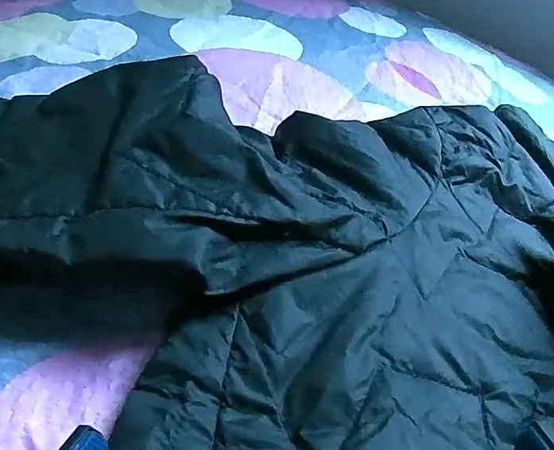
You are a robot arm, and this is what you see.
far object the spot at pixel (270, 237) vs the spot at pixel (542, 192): The spot at pixel (542, 192).
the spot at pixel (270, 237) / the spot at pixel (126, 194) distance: 6.0 cm.
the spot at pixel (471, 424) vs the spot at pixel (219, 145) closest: The spot at pixel (471, 424).
